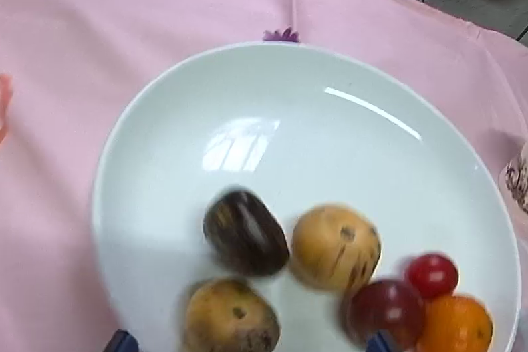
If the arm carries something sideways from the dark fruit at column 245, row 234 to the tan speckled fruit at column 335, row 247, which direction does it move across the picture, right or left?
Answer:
right
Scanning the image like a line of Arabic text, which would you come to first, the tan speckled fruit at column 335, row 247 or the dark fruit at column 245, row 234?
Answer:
the tan speckled fruit
